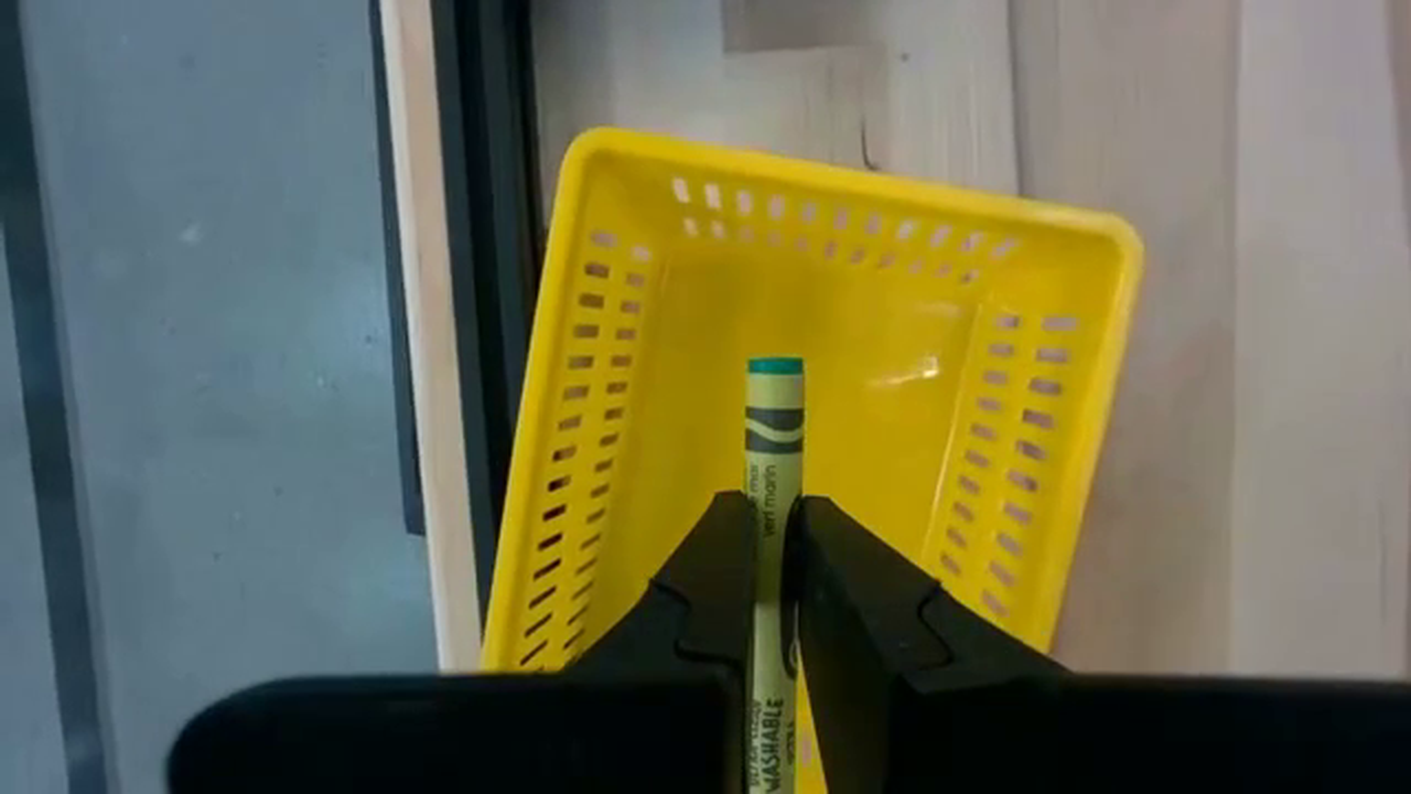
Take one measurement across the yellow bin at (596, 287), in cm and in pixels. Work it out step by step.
Actual size ~ 11.3 cm
Opposite edges: (523, 394), (1088, 488)
Size in the image = sqrt((1088 - 523)**2 + (488 - 394)**2) = 573 px
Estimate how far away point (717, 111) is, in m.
0.19
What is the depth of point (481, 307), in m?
0.19
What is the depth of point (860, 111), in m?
0.19
